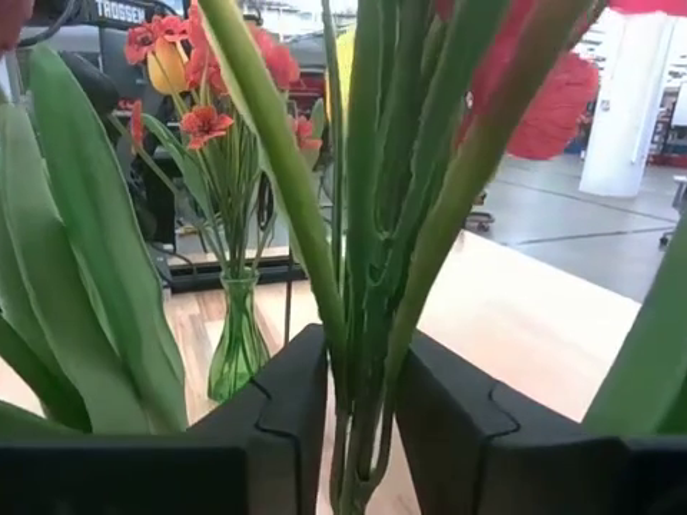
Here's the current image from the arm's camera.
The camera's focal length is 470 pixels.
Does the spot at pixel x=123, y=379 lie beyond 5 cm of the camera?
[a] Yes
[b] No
a
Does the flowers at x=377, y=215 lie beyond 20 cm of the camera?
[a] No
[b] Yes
a
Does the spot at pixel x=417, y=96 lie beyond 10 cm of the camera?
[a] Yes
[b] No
b
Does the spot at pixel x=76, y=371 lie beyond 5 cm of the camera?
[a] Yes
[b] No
a
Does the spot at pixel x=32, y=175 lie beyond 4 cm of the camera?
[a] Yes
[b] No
a
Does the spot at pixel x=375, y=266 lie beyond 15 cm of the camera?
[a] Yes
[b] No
b
